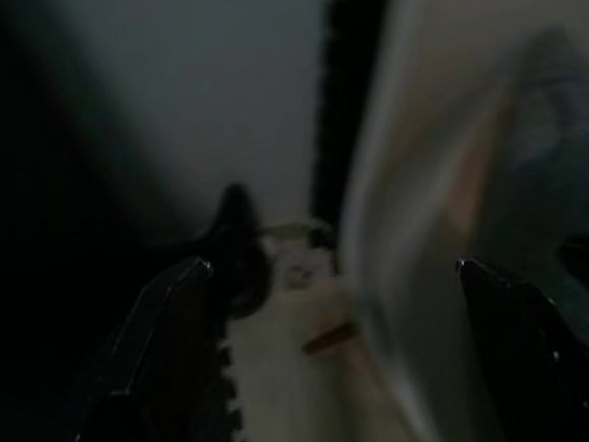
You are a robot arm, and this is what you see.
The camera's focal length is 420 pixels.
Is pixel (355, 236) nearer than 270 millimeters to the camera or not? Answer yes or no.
No.
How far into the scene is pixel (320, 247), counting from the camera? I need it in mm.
1020 millimeters.
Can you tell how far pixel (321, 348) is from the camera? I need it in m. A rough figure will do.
0.84 meters.
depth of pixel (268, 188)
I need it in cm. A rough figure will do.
85 centimeters.
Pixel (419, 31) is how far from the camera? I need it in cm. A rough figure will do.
31 centimeters.
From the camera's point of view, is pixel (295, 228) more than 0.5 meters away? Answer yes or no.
Yes.
